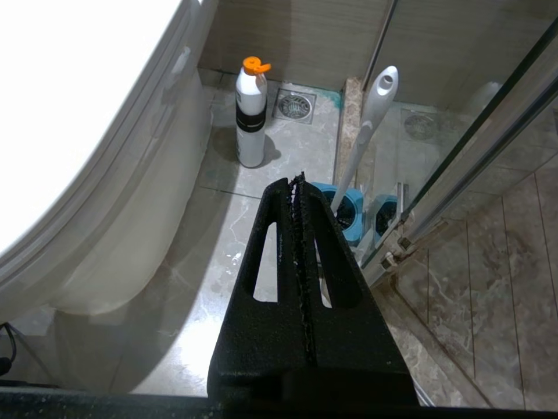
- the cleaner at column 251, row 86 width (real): 5.5 centimetres
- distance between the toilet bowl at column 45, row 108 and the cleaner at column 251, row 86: 37.3 centimetres
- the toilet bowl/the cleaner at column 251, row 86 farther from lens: The cleaner
